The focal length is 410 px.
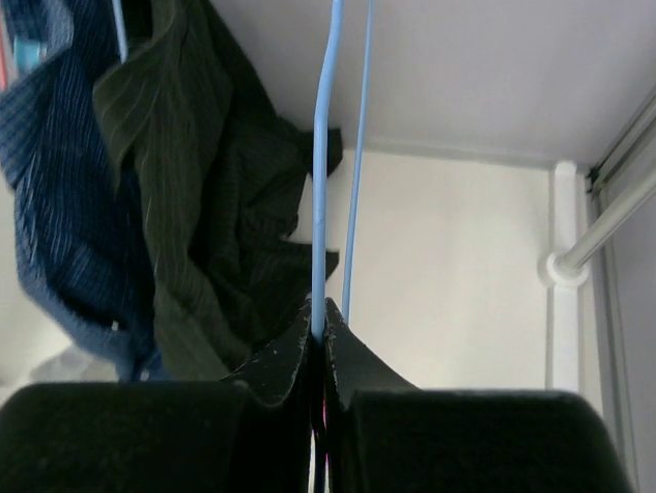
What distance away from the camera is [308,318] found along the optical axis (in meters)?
0.124

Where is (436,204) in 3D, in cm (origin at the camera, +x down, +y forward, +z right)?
(-6.6, 64.5, 17.3)

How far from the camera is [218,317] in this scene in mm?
367

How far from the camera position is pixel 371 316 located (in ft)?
1.869

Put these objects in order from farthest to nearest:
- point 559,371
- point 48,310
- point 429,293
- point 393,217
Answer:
point 393,217, point 429,293, point 559,371, point 48,310

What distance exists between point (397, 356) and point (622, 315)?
0.314 m

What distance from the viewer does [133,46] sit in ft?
0.884

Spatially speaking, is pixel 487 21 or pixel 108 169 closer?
pixel 108 169

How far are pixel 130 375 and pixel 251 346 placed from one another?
0.497 feet

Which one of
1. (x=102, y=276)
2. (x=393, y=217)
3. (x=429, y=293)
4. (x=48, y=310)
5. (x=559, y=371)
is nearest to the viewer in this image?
(x=48, y=310)

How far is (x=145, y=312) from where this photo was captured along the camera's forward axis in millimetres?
430

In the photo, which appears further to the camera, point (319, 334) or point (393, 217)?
point (393, 217)

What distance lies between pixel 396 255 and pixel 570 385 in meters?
0.276

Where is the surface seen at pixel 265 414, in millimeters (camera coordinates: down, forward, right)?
(17, 42, -6)

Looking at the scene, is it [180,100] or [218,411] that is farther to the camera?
[180,100]

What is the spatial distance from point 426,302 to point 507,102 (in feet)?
1.043

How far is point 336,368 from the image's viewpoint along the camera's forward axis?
0.086 m

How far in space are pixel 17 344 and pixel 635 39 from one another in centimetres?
93.0

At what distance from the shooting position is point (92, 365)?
57.2 cm

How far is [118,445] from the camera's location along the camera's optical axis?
0.101 feet

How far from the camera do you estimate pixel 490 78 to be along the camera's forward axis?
567 mm

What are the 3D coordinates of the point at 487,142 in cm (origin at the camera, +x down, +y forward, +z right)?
(-17.2, 67.2, 26.5)

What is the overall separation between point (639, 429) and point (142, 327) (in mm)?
588
